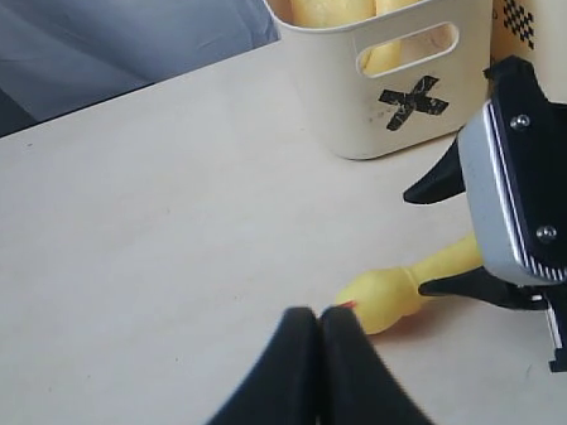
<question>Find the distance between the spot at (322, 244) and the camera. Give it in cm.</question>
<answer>The depth is 49.1 cm.</answer>
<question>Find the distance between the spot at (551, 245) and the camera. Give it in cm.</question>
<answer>The depth is 24.1 cm.</answer>
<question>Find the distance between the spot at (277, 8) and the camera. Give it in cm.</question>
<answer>The depth is 56.6 cm.</answer>
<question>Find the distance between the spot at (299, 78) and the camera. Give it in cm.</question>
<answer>The depth is 50.3 cm.</answer>
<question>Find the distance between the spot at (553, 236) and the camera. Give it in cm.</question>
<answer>The depth is 24.1 cm.</answer>
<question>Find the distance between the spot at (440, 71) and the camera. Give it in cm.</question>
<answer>The depth is 47.4 cm.</answer>
